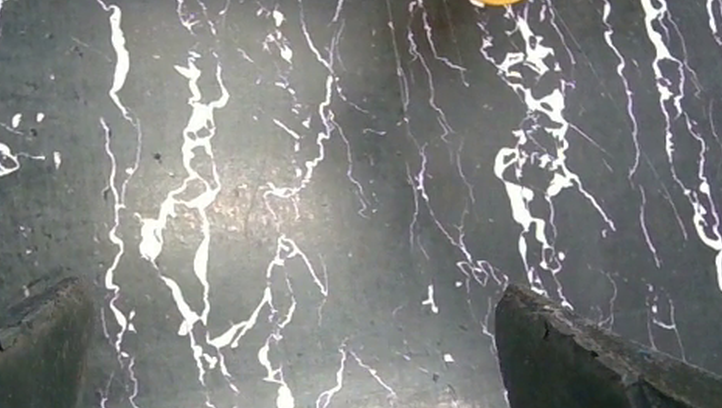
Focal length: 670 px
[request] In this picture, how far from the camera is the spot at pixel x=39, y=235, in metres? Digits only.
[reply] 0.326
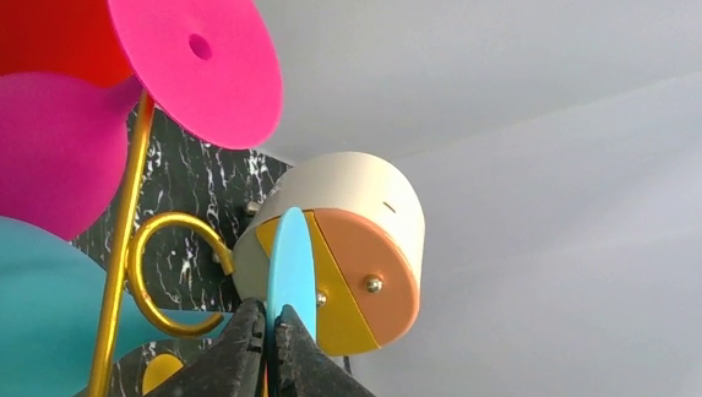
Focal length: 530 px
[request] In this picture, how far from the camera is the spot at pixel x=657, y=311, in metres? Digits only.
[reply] 0.887
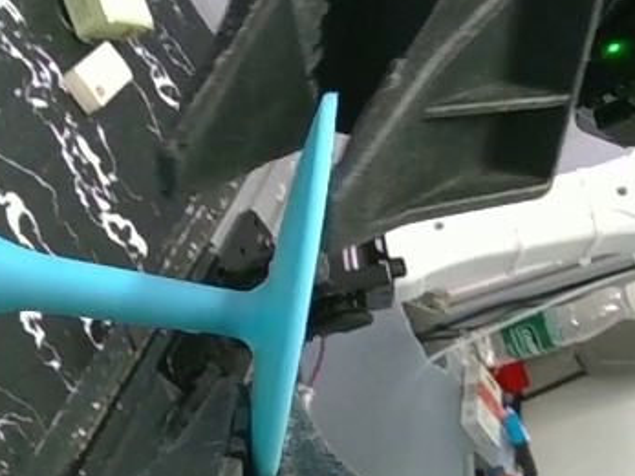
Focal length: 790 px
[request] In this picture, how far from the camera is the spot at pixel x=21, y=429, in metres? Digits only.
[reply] 0.423
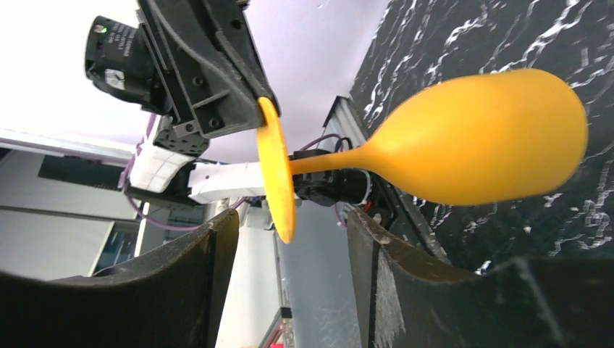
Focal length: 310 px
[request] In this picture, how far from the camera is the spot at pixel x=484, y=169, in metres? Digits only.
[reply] 0.158
